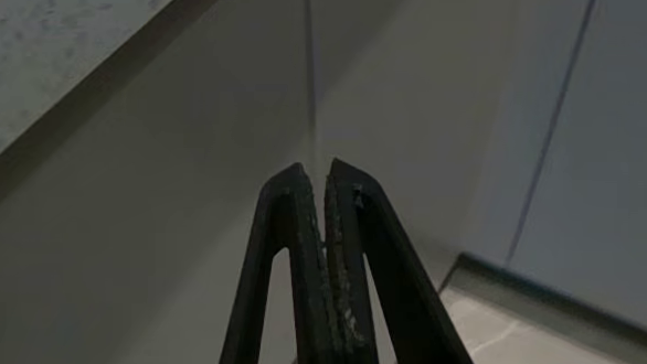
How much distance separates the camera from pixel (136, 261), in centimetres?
27.9

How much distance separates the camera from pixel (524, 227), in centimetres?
89.7

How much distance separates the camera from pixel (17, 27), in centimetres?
16.6

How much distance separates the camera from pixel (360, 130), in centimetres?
43.9

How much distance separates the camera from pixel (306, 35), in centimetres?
33.1

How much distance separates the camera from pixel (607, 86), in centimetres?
70.3

